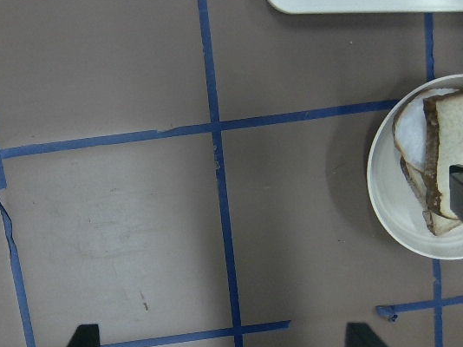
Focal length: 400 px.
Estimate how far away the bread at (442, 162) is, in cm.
41.3
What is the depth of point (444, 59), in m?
0.440
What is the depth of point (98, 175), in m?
0.444
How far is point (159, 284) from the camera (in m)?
0.463
